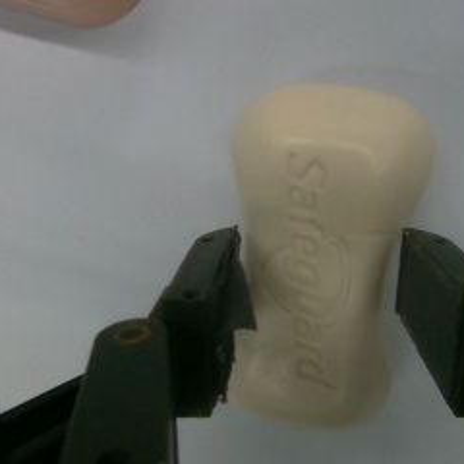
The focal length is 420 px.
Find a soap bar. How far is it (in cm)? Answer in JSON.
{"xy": [335, 147], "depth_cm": 9.1}
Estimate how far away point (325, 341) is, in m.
0.101
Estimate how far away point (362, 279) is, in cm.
9.7
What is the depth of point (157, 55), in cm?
13.3
